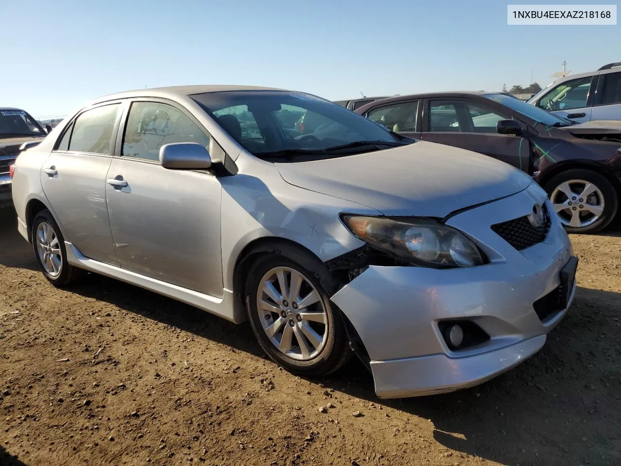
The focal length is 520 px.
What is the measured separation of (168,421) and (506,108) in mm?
4976

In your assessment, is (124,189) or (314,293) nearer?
(314,293)

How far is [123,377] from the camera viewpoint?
3170mm

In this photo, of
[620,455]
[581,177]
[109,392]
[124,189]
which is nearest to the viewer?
[620,455]

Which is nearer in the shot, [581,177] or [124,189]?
[124,189]

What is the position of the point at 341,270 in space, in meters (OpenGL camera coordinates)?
(0.15, -0.18, -2.58)

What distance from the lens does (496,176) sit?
303cm

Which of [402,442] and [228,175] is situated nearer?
[402,442]

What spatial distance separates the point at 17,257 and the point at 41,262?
4.83ft

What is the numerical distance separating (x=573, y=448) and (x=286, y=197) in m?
1.79

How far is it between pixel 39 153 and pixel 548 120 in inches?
211

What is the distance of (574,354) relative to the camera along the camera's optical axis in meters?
3.06

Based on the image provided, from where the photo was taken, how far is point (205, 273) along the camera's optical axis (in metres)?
3.25

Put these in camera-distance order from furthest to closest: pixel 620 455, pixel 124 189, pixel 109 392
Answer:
pixel 124 189, pixel 109 392, pixel 620 455

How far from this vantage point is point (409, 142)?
3.95 meters

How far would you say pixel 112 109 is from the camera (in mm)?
4059

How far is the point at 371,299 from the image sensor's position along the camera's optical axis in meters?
2.45

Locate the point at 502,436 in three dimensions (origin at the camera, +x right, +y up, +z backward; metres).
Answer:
(0.89, -0.94, -2.43)

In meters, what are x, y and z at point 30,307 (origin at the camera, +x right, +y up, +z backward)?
(-2.37, -0.63, -4.43)

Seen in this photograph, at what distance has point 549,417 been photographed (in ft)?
8.31

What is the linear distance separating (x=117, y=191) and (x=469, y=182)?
2.40 m

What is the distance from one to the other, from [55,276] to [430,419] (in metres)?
3.70

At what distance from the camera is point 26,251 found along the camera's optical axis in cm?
642
